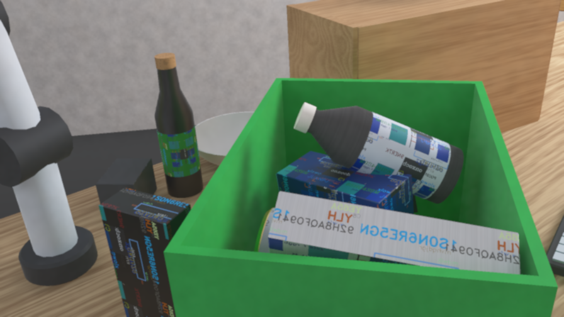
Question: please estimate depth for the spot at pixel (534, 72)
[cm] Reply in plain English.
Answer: Looks like 100.0 centimetres.

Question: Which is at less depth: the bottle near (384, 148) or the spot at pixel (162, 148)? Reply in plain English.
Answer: That's the bottle near (384, 148).

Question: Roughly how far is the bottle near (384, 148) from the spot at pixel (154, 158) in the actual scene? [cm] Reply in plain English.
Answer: Approximately 229.0 centimetres.

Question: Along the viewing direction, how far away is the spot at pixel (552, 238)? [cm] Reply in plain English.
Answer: 72.6 centimetres or so.

